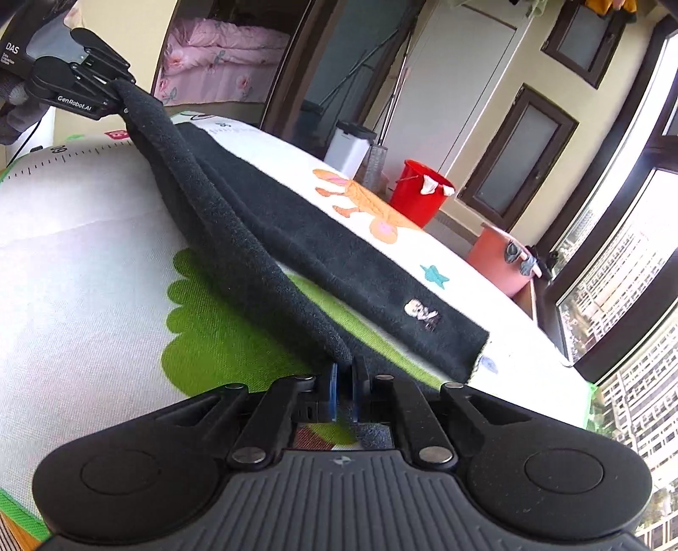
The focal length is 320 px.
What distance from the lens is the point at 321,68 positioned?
1648 millimetres

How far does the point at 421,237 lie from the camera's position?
0.427 meters

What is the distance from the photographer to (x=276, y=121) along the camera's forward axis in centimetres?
142.2

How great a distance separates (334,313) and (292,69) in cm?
146.8

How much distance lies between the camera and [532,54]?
1353 millimetres

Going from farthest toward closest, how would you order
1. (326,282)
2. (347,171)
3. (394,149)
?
(394,149)
(347,171)
(326,282)

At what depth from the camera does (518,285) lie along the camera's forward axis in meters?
1.400

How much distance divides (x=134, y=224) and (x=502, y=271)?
1.491 metres

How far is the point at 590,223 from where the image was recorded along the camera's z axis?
4.551 ft

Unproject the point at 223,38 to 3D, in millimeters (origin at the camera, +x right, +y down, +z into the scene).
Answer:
(-639, -1339, 1212)

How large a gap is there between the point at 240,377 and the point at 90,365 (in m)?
0.093

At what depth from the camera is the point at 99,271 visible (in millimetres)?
179

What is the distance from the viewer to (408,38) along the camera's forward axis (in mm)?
1639

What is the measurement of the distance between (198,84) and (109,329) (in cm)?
182.4

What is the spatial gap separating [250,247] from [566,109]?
2.253 metres

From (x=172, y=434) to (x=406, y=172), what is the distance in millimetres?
1892

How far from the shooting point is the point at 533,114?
1558mm

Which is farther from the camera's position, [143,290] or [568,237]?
[568,237]

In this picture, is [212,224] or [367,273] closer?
[212,224]

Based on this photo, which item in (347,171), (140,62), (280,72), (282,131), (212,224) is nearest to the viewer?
(212,224)

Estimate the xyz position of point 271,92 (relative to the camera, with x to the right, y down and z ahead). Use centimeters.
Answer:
(-34.3, -95.4, 130.4)

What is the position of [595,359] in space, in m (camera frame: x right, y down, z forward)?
(0.731, 0.205, 0.678)

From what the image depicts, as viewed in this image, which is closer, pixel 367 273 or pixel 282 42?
pixel 367 273
